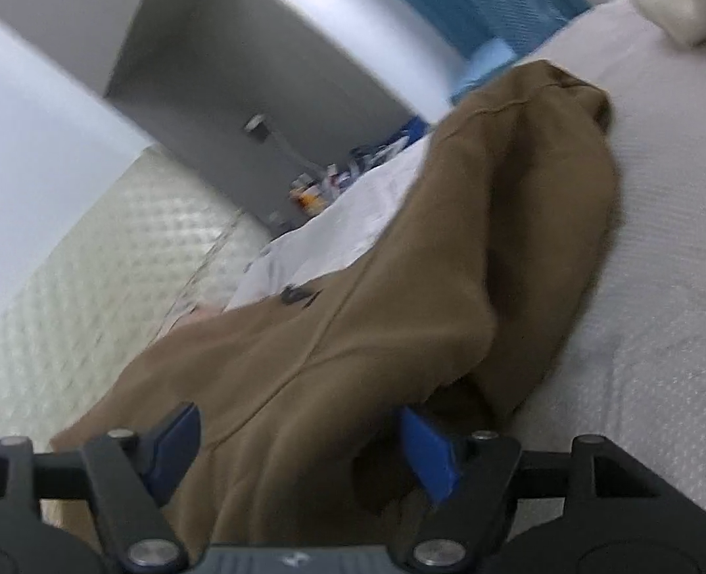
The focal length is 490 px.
From where the camera sits, does the point at x=133, y=240 lie nearer than the point at x=103, y=371? (yes/no) -> No
In terms of distance from the camera, does the point at x=180, y=88 exceed the point at x=169, y=315? (yes/no) -> Yes
How far from the camera would you say the point at x=374, y=108 is? Measure in metres. -> Around 1.69 m.
Based on this photo, what's the distance between the point at x=374, y=108 and the point at x=244, y=252? Measure in metres. -> About 0.71 m.
